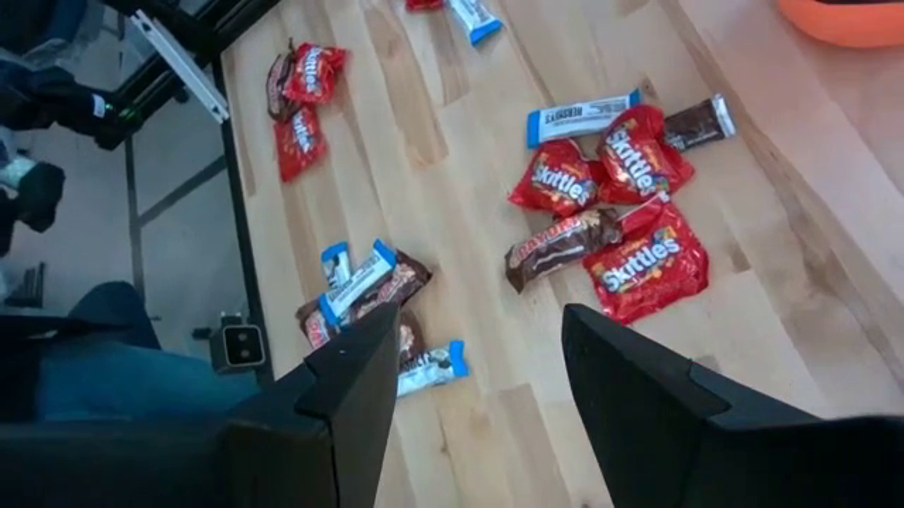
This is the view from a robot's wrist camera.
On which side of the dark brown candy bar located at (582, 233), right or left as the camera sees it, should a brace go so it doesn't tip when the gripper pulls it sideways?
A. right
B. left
B

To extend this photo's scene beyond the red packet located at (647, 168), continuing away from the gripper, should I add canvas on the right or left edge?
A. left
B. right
B

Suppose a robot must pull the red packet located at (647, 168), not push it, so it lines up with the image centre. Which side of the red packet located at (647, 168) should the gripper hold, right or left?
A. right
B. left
B

